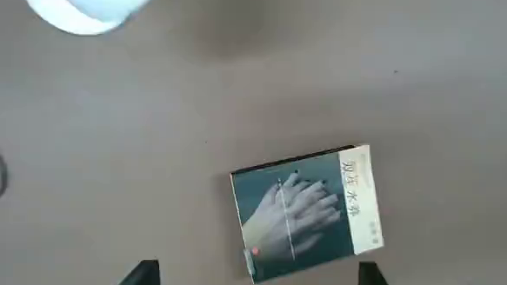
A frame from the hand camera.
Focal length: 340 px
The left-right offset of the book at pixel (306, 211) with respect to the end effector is 1.7 inches to the right.
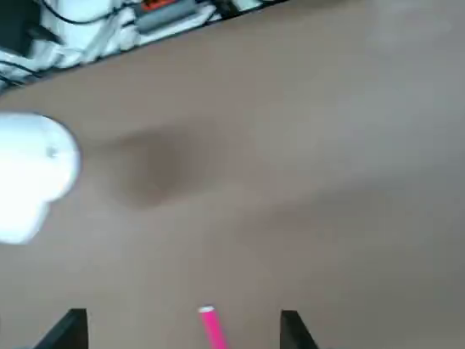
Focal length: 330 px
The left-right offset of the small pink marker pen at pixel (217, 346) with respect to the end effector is 1.0 inches to the right.
